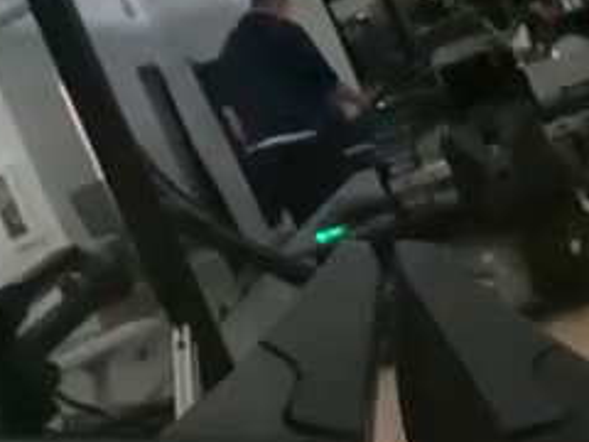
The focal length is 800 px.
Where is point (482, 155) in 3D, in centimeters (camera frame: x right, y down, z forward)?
(13.5, -4.7, 56.7)

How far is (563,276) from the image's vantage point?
74.9cm

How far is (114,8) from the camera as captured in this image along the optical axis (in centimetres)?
511.5

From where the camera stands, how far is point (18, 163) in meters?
5.210

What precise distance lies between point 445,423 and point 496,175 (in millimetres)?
513

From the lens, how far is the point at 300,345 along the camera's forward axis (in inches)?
2.94

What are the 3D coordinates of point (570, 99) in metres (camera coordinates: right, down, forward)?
(0.212, -0.093, 0.598)

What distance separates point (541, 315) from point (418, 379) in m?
0.698

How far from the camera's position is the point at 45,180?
527.5cm

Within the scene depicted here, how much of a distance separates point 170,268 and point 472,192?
0.358 meters

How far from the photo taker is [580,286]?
74.1cm

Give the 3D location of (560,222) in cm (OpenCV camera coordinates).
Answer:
(25.5, 0.0, 76.1)

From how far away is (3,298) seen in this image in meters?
0.923

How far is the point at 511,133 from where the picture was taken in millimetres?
576

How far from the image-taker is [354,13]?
500.6 cm

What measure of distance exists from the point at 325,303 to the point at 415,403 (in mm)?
18

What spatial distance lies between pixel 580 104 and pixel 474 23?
0.350ft
